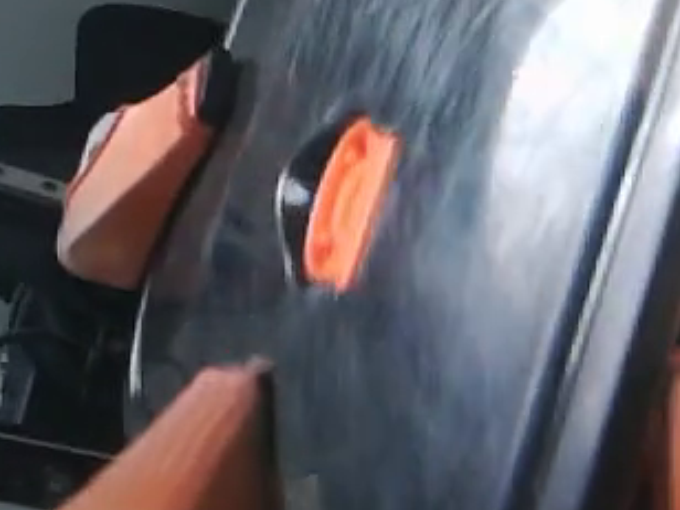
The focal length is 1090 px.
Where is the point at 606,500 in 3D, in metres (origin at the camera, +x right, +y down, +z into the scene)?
(0.028, 0.026, 0.114)

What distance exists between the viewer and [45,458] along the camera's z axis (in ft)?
1.054

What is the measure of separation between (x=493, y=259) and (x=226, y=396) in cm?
4.6

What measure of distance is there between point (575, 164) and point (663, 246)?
0.77 inches

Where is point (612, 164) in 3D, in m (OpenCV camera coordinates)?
(0.031, -0.010, 0.121)

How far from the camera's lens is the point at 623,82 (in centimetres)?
12.3

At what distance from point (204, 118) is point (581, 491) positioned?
0.639 ft

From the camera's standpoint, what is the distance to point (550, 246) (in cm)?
12.8

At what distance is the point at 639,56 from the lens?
0.122 metres

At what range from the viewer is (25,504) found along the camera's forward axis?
304mm

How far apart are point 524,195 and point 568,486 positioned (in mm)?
38

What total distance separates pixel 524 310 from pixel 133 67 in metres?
1.308

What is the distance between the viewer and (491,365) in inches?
5.25

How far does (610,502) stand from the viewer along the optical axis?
0.114 m

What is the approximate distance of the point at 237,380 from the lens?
112 millimetres

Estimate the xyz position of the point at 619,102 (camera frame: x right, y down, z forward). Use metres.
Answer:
(0.032, -0.018, 0.123)

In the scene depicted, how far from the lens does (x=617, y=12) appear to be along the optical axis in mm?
129
